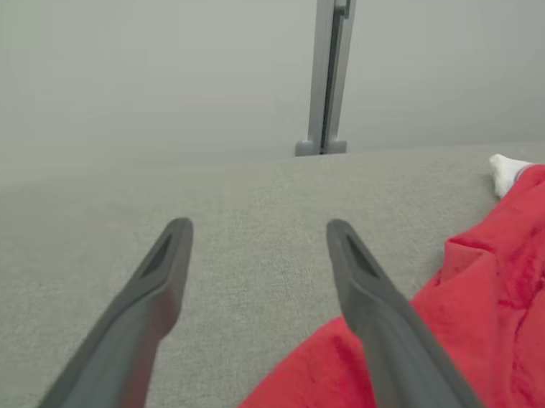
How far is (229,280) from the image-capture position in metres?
0.26

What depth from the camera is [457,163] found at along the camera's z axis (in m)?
0.41

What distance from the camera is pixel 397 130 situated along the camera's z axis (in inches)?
29.44

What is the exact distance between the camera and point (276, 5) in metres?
0.58

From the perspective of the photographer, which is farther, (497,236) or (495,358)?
(497,236)

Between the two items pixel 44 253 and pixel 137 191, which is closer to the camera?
pixel 44 253

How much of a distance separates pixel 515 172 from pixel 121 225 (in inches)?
14.66

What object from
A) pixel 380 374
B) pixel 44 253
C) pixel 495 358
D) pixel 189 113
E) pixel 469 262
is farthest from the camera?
pixel 189 113

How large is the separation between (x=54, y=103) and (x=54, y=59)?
8.3 centimetres

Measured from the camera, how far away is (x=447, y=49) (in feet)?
2.14

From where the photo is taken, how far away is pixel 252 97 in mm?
672

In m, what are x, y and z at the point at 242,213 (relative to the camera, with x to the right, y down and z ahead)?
(-0.029, 0.009, 0.330)

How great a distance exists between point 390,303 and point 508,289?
0.650 feet

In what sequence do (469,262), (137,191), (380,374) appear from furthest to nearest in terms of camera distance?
1. (137,191)
2. (469,262)
3. (380,374)

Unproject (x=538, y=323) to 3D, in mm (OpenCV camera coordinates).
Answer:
(147, 66, 190)

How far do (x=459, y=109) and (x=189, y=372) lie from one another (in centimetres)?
74.5

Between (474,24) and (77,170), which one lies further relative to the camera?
(77,170)

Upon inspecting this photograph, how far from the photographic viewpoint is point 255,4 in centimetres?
57.9

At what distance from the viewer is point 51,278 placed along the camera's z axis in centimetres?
27.1

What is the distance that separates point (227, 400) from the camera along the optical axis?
195 millimetres

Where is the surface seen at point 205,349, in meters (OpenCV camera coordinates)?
(-0.042, 0.092, 0.219)

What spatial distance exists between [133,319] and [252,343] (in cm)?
16.5

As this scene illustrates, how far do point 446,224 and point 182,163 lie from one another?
561 millimetres
